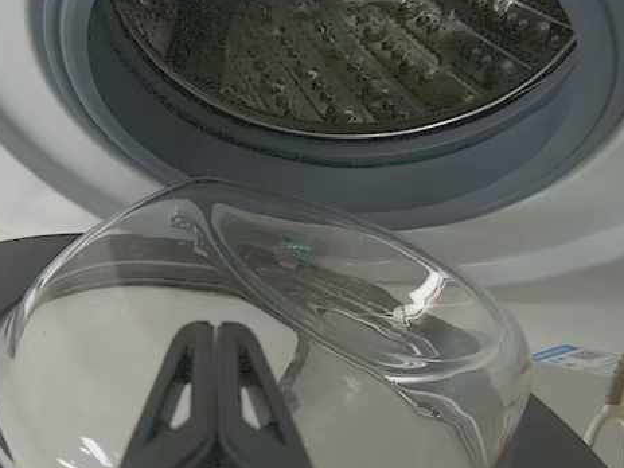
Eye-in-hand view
How far back from the lens is the spot at pixel (8, 41)? Give it in meters. No need to be exact.
=> Around 0.36 meters
Tell me how far into the scene the spot at pixel (539, 155) sits, measured from the camera. Give it in meters. No need to be exact.
=> Around 0.42 meters
Range to the spot at pixel (585, 80)? Give it in meters. No need to be exact.
=> Around 0.35 meters
